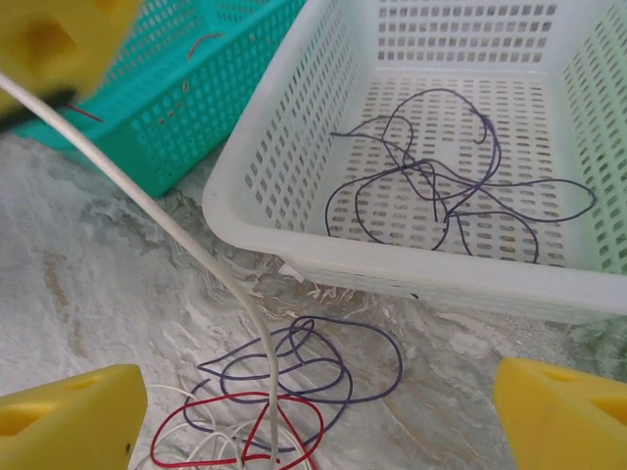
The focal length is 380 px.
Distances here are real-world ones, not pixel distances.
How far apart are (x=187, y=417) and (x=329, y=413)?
9.0cm

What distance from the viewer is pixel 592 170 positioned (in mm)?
280

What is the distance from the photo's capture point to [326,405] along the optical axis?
0.233 m

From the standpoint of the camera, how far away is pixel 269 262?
0.301 meters

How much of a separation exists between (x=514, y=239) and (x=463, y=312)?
70mm

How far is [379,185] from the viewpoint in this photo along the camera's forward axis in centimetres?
32.4

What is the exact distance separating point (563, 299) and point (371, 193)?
19.0 centimetres

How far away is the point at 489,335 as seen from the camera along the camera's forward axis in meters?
0.245

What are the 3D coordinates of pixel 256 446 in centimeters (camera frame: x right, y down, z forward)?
(-3.5, 12.5, 22.5)

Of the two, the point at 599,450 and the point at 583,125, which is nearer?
the point at 599,450

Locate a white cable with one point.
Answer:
(175, 231)

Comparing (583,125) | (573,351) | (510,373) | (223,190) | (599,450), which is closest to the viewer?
(599,450)

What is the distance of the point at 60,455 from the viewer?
2.58 inches

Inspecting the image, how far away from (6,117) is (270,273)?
233 mm

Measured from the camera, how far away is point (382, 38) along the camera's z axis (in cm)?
40.7

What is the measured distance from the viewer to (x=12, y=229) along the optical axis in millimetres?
362

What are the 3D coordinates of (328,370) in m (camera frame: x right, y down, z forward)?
(0.009, 0.087, 0.246)

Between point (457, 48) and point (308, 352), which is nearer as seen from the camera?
point (308, 352)
